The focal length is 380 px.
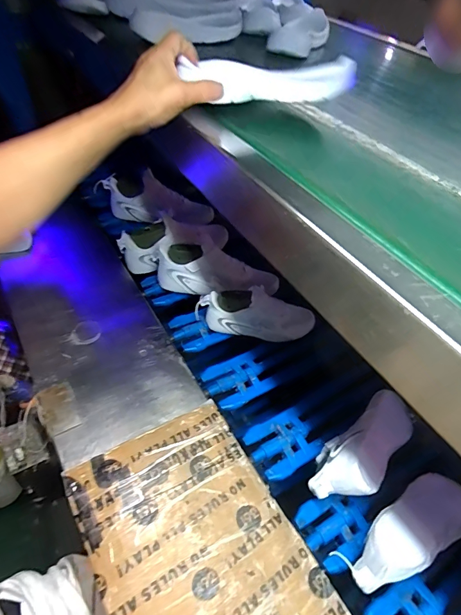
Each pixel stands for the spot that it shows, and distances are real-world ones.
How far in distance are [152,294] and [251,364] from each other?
0.280 meters

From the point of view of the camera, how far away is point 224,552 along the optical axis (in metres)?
0.488

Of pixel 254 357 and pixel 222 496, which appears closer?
pixel 222 496

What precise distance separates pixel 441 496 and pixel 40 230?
0.998 m

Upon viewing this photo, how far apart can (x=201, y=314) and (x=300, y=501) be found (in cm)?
38.4

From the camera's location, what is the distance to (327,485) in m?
0.539

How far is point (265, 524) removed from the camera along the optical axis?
514 millimetres

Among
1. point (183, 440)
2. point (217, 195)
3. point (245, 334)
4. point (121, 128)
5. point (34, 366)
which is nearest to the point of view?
point (121, 128)

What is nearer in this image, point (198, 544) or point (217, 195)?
point (198, 544)

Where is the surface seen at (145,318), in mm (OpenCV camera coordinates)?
(-170, 21, 760)

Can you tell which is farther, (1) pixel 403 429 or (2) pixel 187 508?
(1) pixel 403 429

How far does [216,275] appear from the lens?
820 millimetres

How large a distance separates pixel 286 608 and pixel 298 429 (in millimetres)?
258

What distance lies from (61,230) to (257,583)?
0.901m

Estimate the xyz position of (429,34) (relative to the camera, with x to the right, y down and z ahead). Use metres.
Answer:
(0.622, -0.853, 1.189)

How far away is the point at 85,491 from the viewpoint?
1.724 ft

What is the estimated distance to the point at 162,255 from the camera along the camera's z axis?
807 millimetres

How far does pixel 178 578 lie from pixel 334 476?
242mm

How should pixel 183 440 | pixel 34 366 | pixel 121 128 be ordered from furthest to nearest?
1. pixel 34 366
2. pixel 183 440
3. pixel 121 128

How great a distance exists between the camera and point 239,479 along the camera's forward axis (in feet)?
1.806

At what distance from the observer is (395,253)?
331 millimetres

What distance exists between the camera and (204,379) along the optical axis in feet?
2.304

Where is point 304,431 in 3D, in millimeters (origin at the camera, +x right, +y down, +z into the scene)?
(127, 213, 656)
